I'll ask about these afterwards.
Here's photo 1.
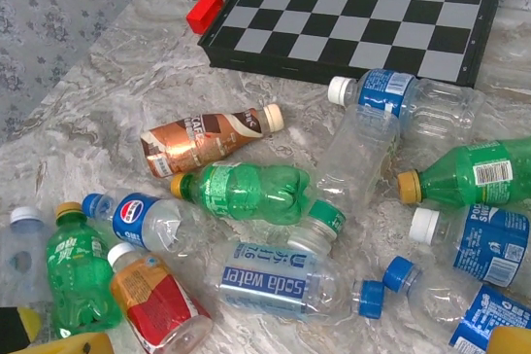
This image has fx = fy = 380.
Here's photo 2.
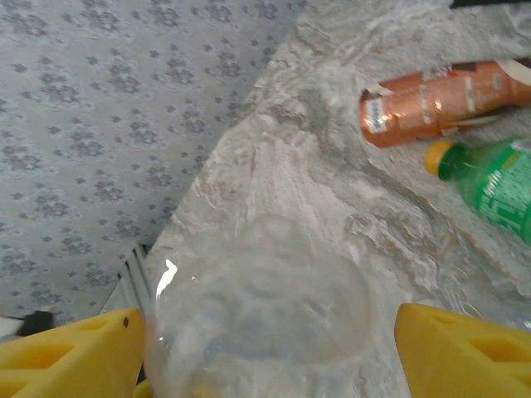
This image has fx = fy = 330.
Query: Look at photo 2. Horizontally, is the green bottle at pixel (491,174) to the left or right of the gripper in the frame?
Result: right
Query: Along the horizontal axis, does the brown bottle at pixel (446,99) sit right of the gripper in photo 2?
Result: yes
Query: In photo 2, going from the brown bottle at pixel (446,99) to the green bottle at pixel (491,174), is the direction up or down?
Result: down
